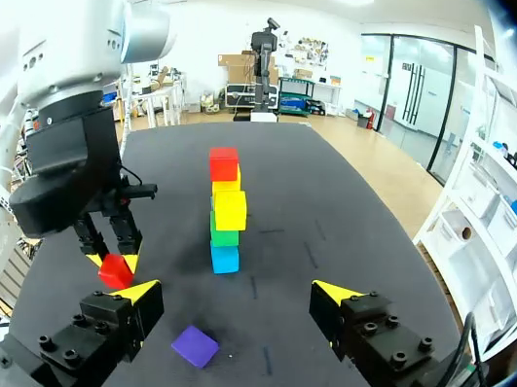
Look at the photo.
[INFO] object width the top red cube (centimetres): 3.1
[INFO] viewer distance to the top red cube (centimetres): 21.7
